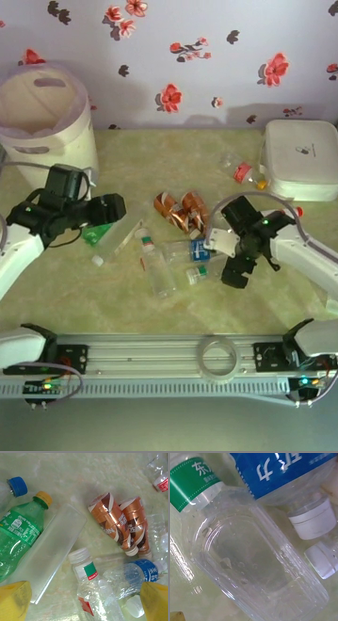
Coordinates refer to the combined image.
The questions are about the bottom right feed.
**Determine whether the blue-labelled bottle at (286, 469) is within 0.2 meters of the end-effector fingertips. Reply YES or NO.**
YES

